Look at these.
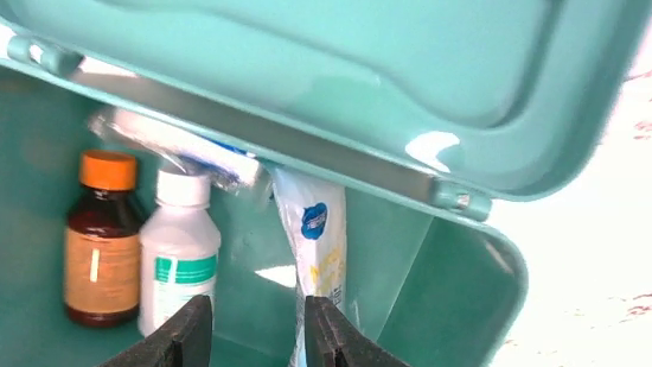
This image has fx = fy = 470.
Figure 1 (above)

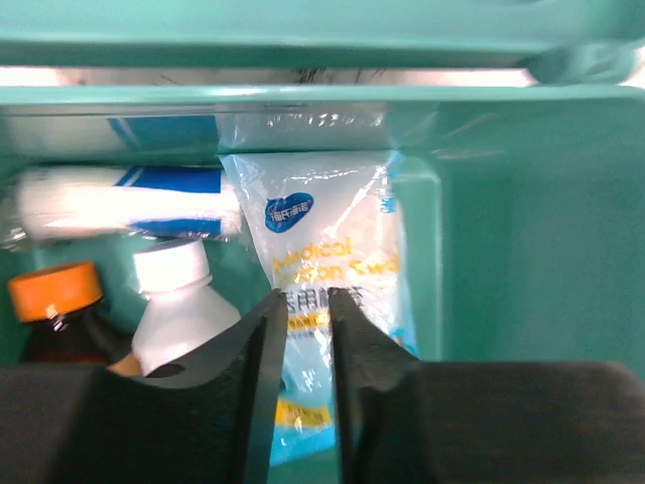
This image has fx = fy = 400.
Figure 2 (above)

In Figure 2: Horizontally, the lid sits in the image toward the left.
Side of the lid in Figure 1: left.
